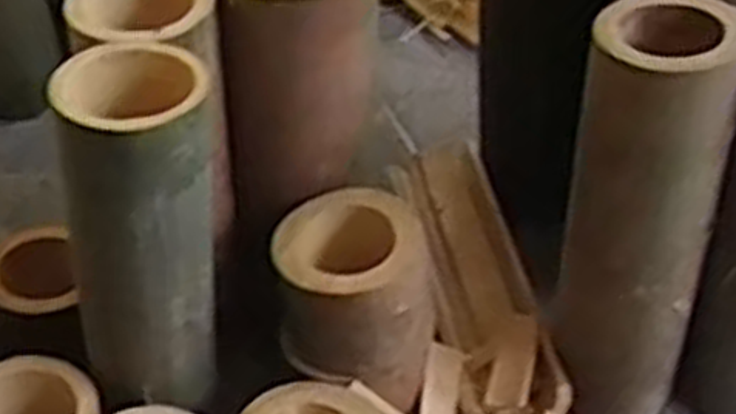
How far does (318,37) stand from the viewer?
69.7 centimetres

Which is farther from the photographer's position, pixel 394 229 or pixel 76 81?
pixel 394 229

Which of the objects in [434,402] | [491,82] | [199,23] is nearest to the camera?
[199,23]

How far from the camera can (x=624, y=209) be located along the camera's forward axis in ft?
2.224

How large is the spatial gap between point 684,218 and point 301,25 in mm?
245

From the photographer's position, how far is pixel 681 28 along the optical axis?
66.4cm

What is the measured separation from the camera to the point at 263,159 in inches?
29.37

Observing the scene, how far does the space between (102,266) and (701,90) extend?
13.44 inches

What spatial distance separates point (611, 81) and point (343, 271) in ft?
0.621

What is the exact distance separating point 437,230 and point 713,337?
237 mm

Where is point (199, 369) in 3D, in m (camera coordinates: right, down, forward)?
(-0.105, 0.101, 0.723)

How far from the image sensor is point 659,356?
758 mm

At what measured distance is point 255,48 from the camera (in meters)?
0.705

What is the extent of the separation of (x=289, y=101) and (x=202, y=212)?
9.5cm

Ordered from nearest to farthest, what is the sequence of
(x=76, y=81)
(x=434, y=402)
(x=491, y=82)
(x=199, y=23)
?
(x=76, y=81) < (x=199, y=23) < (x=434, y=402) < (x=491, y=82)

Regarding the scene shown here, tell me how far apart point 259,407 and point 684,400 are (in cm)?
28.4

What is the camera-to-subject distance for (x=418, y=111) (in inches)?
42.13

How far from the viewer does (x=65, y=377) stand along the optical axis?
72.3cm

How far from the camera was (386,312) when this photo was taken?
0.699m

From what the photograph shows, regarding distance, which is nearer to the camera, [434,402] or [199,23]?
[199,23]

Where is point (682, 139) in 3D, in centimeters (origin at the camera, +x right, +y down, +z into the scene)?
(16.6, -3.6, 64.5)

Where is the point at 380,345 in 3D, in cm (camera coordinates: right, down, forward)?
(0.7, 8.4, 71.4)
